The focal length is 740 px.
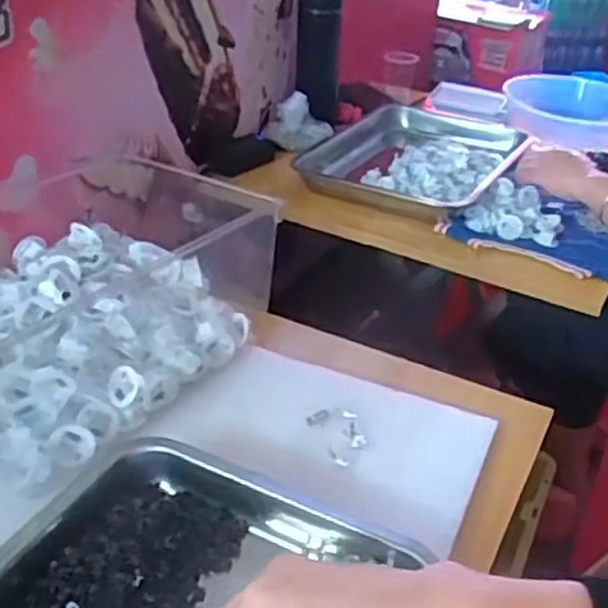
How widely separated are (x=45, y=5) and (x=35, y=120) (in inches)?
4.65

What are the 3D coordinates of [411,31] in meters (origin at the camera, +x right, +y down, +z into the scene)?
(0.225, -0.560, 1.562)

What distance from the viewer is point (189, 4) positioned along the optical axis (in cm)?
100.4

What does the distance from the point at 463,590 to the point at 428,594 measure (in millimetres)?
20

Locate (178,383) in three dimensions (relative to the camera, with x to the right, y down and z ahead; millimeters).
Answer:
(-114, 73, 681)

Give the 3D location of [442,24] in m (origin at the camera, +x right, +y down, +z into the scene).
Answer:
(0.287, -0.572, 1.554)

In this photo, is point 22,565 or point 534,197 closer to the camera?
point 22,565

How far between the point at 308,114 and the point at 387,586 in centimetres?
92.6

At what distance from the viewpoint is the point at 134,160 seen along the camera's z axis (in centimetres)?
98.7

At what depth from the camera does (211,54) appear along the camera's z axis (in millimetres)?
1065

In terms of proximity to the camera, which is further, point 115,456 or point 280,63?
point 280,63

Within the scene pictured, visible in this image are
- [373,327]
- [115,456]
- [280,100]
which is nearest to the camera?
[115,456]

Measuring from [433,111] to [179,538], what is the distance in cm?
94.3

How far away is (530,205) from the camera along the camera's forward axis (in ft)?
3.291

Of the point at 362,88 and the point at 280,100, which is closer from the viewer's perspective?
the point at 280,100

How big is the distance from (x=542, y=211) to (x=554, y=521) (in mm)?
510

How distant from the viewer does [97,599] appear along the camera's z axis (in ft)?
1.578

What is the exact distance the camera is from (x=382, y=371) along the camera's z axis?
0.755 metres

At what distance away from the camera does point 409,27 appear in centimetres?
154.8

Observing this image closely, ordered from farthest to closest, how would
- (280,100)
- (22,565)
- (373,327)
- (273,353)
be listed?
1. (373,327)
2. (280,100)
3. (273,353)
4. (22,565)

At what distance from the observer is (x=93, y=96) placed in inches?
35.87

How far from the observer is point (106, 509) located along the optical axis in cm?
54.9

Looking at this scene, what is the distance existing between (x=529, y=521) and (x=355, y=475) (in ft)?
1.343
